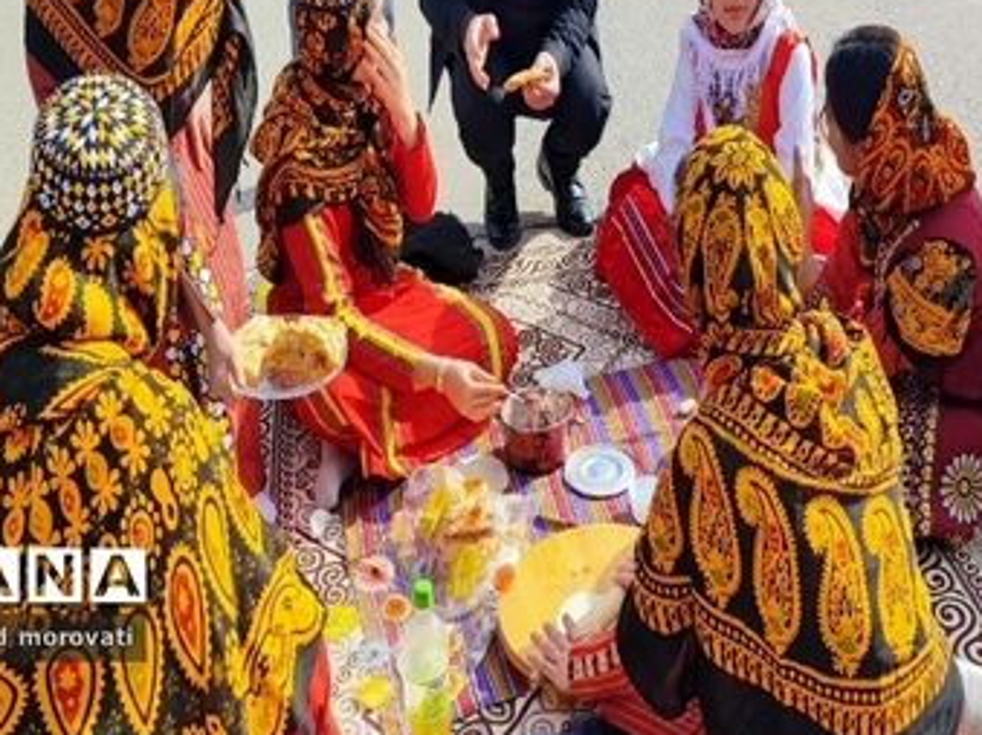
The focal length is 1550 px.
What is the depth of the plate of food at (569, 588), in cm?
331.8
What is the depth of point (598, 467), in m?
3.857
